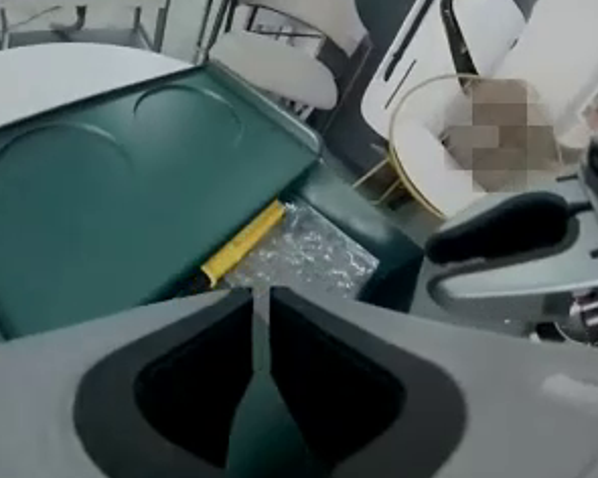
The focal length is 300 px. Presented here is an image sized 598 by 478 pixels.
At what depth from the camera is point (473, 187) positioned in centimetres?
92.1

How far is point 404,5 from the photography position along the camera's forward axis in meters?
0.922

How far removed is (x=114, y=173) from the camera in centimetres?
16.1

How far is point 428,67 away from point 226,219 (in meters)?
1.175

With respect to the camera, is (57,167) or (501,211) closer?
(57,167)

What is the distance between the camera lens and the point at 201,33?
1524mm

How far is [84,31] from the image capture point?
980mm

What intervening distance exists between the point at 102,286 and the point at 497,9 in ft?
4.272

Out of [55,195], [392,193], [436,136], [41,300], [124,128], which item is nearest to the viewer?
[41,300]

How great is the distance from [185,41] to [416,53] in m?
1.804

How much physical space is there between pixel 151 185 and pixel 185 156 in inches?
1.34

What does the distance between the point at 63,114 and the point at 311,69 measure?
985mm

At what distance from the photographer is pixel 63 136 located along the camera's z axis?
153 millimetres

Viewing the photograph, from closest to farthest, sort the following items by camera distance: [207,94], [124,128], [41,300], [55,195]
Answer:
[41,300] < [55,195] < [124,128] < [207,94]

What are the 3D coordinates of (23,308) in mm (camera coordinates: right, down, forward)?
(-117, 40, 109)

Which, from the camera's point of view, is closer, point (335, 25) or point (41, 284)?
point (41, 284)

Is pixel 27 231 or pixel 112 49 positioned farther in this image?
pixel 112 49

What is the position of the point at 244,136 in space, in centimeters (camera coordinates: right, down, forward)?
(-4.2, -7.8, 22.4)

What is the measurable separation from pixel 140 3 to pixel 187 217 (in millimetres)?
1205

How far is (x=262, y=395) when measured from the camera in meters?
0.206

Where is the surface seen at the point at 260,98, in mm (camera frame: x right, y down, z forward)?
(-33, -120, 242)

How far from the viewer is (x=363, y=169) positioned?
142.5 centimetres

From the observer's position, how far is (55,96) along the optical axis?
0.235m
